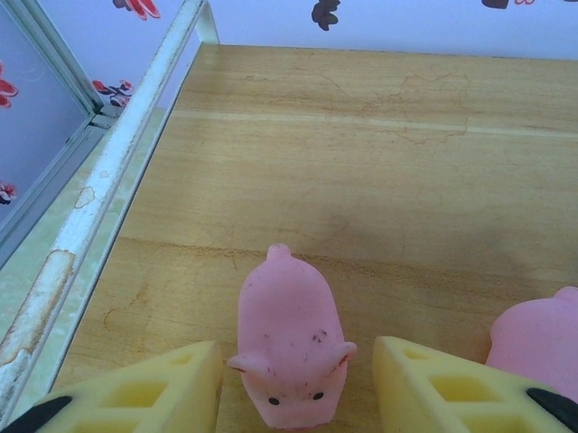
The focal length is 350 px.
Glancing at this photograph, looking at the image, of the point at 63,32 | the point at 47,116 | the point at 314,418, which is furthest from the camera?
the point at 47,116

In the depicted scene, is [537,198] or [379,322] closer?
[379,322]

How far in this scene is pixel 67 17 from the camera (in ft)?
1.768

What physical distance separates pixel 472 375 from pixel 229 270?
8.5cm

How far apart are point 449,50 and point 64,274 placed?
0.435 m

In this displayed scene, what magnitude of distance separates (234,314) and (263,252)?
2.5 centimetres

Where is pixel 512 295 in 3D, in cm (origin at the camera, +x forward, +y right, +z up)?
(12.0, 7.6, -2.7)

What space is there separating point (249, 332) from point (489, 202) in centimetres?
10.7

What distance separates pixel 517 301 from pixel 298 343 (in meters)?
0.081

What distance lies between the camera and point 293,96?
0.570 feet

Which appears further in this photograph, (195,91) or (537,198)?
(195,91)

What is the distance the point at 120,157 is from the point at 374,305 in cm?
10.5

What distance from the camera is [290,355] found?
8.6cm

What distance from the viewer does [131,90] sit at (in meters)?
0.641

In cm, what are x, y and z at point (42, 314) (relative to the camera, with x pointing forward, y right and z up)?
(10.0, -7.1, -2.8)

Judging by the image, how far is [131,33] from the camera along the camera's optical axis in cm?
52.6

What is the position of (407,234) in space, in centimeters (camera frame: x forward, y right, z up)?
(13.3, 4.4, -0.6)

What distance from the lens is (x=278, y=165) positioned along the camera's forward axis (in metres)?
0.153

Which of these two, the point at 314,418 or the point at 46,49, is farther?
the point at 46,49

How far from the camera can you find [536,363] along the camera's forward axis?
86 millimetres

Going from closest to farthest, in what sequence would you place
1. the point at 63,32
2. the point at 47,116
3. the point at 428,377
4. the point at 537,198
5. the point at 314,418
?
the point at 428,377 → the point at 314,418 → the point at 537,198 → the point at 63,32 → the point at 47,116

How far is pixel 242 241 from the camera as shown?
13.6cm

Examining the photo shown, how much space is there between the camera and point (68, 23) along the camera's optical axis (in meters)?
0.551
